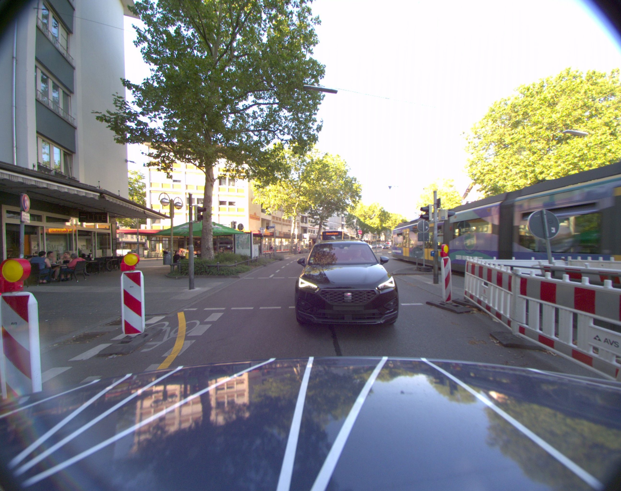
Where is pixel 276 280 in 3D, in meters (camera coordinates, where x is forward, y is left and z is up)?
(10.23, 1.66, -1.50)

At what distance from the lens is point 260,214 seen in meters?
36.4

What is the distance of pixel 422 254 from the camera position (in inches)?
458

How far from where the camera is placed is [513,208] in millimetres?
7056

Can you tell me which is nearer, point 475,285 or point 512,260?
point 475,285

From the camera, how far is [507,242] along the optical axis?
7.36 m

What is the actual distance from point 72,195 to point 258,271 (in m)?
8.39

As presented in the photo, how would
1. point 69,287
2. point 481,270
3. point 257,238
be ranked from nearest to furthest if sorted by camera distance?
point 481,270
point 69,287
point 257,238

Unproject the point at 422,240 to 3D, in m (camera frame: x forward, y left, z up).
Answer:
(11.01, -5.61, 0.39)

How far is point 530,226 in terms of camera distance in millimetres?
4408

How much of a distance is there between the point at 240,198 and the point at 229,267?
23362 mm

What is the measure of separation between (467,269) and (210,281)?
31.4 ft

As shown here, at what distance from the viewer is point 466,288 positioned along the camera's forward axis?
5.00 m

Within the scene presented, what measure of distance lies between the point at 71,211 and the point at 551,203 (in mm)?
19819

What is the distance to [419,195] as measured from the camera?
58.8 meters

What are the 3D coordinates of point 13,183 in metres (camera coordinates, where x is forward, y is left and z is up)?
(6.04, 8.27, 1.80)

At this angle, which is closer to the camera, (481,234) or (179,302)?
(179,302)

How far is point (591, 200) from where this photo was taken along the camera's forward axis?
5051 mm

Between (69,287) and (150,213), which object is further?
(150,213)

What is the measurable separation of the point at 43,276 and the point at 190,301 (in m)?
6.64

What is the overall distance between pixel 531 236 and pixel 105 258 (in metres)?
20.9

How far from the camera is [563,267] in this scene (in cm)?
513

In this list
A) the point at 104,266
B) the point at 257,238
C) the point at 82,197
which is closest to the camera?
the point at 82,197
